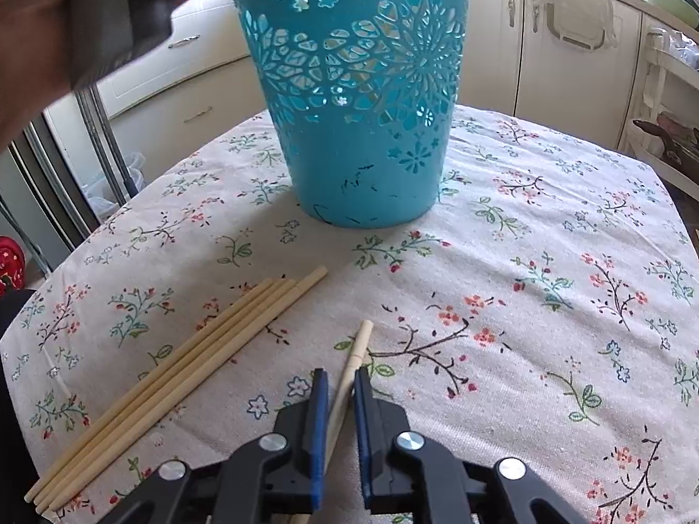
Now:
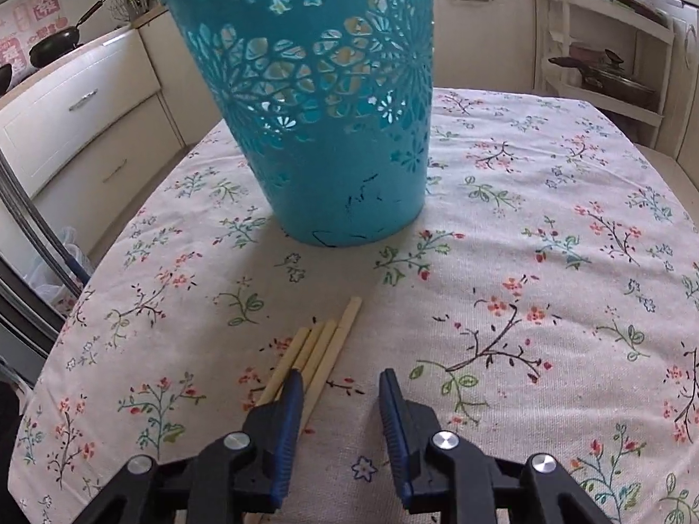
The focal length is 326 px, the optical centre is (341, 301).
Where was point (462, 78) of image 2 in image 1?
[549, 119]
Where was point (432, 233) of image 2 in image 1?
[421, 235]
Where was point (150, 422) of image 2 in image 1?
[127, 318]
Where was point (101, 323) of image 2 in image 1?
[125, 234]
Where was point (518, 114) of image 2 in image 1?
[569, 156]
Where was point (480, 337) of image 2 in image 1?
[416, 337]
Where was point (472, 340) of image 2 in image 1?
[408, 336]
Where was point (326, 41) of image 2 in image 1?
[335, 39]
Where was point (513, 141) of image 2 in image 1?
[550, 178]
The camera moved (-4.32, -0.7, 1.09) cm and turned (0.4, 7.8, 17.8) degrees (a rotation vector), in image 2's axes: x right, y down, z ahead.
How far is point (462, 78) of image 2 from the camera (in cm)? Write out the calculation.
Match in image 1: (549, 119)
Lens distortion: too large to triangulate
Estimated depth: about 81.6 cm
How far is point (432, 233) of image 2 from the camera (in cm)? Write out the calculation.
Match in image 1: (421, 235)
Lens distortion: small
With the camera's turn undone = (421, 235) rotated by (-0.4, -7.8, -17.8) degrees = (353, 224)
Parallax in x = 353 - 432 = -79 px
Pixels from centre = 353 - 341 = 12 px
Depth = (focal length * move right - pixels from centre * move ahead) / parallax = (326 * (-4.32) - 12 * 1.09) / (-79) = (-1408.32 - 13.08) / (-79) = -1421.4 / (-79) = 18.0 cm
